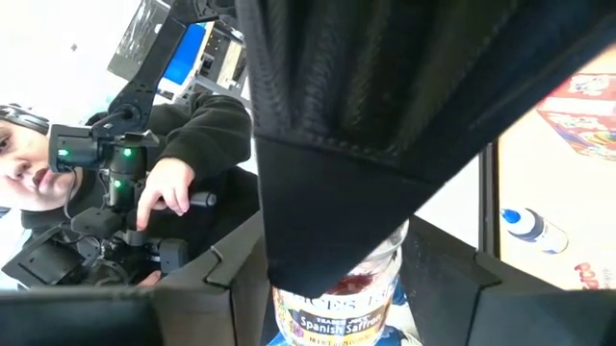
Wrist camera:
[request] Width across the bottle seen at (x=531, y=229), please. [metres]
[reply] 0.036m
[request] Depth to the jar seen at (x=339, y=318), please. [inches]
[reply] 3.4in
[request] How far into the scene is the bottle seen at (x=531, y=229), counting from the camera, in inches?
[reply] 15.3in
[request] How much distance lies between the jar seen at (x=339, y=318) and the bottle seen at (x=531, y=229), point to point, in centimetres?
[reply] 40.9cm
